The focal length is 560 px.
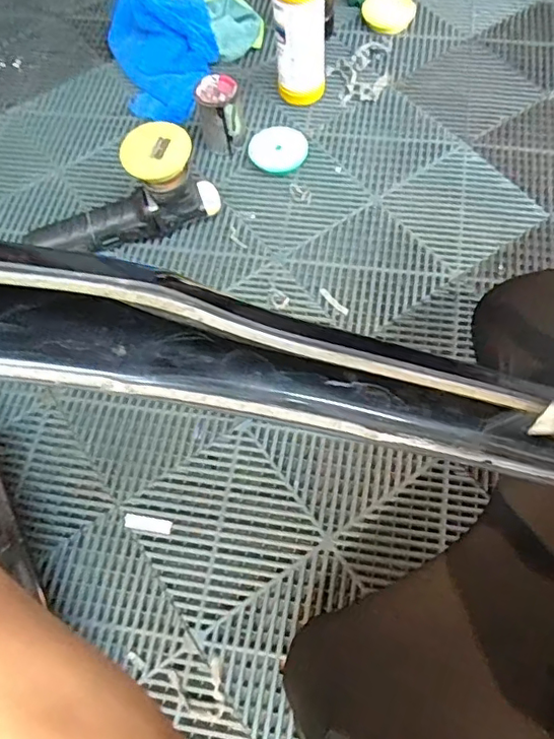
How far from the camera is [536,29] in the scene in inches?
41.55

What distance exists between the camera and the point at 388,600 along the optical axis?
0.500 m

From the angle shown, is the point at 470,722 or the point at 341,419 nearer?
the point at 341,419

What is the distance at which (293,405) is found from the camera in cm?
27.0

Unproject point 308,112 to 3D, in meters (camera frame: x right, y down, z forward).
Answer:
(0.058, -0.460, 1.029)

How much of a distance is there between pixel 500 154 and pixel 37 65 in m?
0.893

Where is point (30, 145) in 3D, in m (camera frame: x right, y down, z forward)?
(-0.438, -0.398, 1.040)

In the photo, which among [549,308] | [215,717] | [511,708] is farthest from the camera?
[215,717]

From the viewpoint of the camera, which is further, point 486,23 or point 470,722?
point 486,23

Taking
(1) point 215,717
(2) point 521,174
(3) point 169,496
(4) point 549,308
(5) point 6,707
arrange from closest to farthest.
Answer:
(5) point 6,707, (4) point 549,308, (1) point 215,717, (3) point 169,496, (2) point 521,174

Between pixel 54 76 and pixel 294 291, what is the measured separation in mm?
680

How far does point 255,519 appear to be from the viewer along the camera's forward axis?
719 mm

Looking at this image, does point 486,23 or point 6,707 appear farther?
point 486,23

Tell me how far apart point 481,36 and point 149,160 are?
70.3 cm

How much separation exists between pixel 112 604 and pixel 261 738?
235mm

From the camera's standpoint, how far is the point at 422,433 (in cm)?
28.2

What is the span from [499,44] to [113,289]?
1.110 metres

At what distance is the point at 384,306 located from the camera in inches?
33.31

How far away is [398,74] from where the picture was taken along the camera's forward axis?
1043 mm

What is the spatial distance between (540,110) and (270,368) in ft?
3.143

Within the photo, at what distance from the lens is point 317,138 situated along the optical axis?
0.996 m

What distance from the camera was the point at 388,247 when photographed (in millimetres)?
890

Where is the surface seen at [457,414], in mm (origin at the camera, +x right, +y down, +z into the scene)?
(94, 24, 289)
